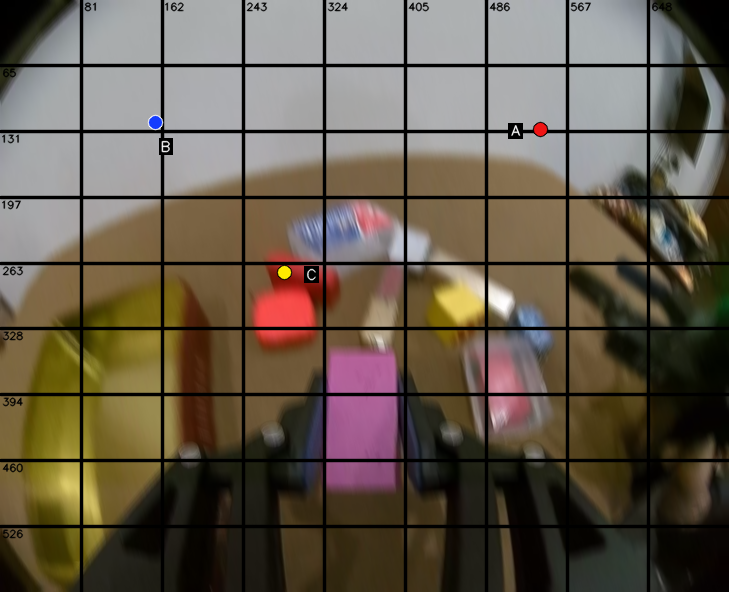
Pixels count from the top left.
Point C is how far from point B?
0.366 m
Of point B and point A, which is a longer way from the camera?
point A
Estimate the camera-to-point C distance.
0.223 m
